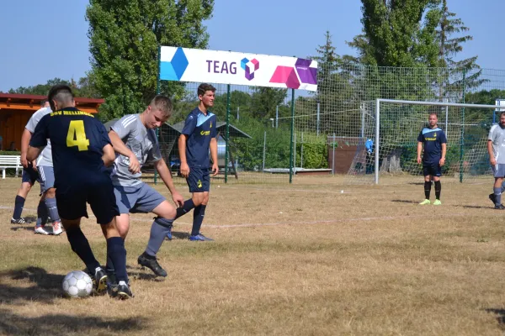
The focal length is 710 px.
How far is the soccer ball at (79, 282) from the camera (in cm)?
575.0
